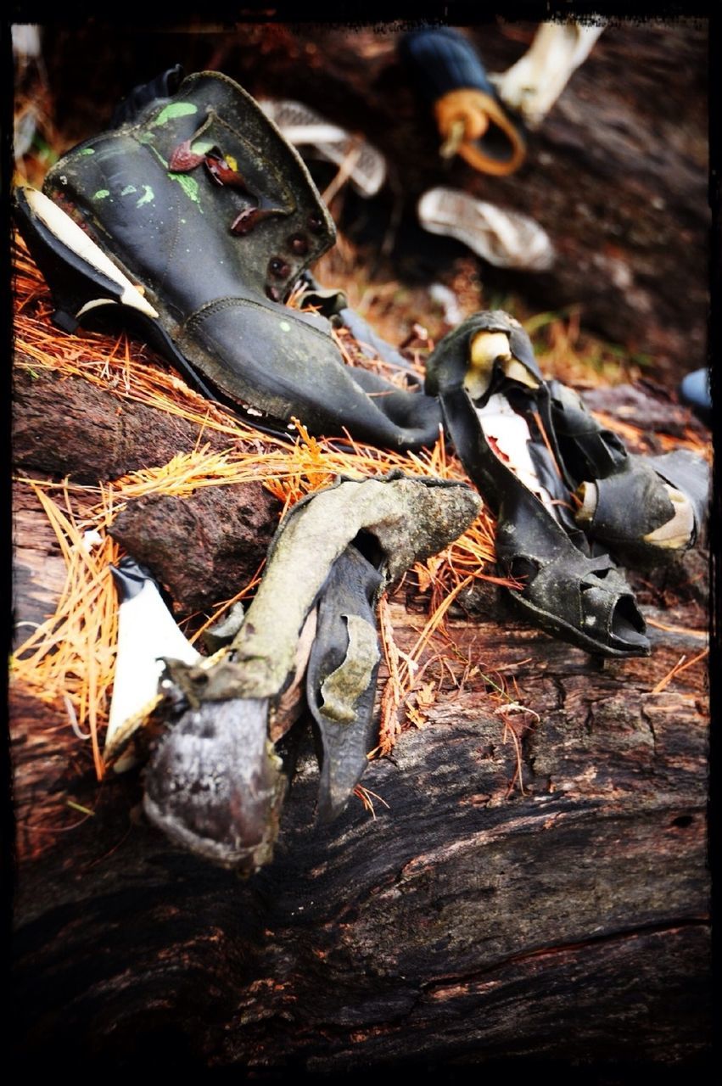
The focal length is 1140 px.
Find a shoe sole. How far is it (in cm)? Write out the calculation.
Location: (103, 290)
Edges: (14, 197), (288, 438)
Span in the image = √((288 − 14)² + (438 − 197)²) = 365 px
Real span ≈ 24.9 cm
Depth = focal length × real span ÷ span in the image = 1140 × 24.9 ÷ 365 = 77.8 cm
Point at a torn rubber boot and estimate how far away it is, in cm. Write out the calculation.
Location: (210, 260)
Edges: (90, 140), (396, 446)
Span in the image = √((396 − 90)² + (446 − 140)²) = 433 px
Real span ≈ 31.3 cm
Depth = focal length × real span ÷ span in the image = 1140 × 31.3 ÷ 433 = 82.4 cm
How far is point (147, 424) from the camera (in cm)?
77.2
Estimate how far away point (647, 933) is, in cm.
84.7
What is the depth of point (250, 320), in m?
0.817
